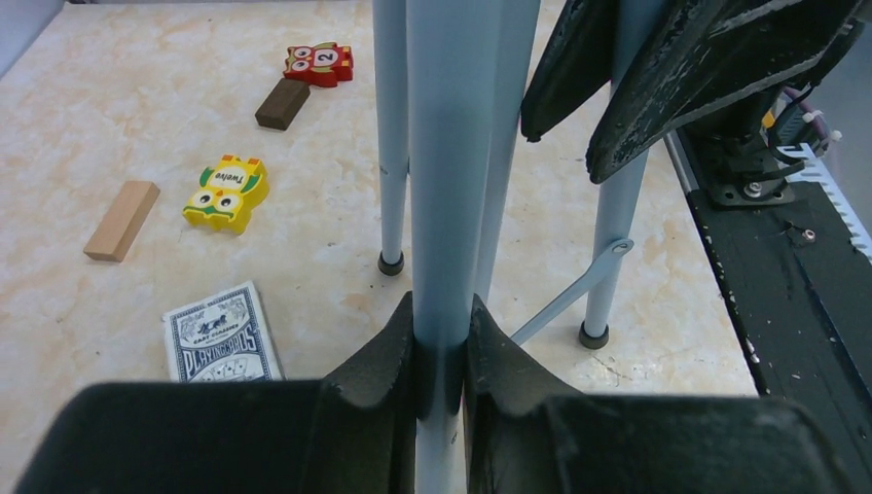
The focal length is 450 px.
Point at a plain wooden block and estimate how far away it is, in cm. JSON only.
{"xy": [121, 218], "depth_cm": 36.4}
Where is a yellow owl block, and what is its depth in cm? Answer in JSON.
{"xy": [226, 192], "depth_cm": 37.1}
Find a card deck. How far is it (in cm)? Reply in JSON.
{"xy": [221, 334], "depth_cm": 30.0}
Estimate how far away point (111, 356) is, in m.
0.312
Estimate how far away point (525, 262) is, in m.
0.351
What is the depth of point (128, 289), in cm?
34.2
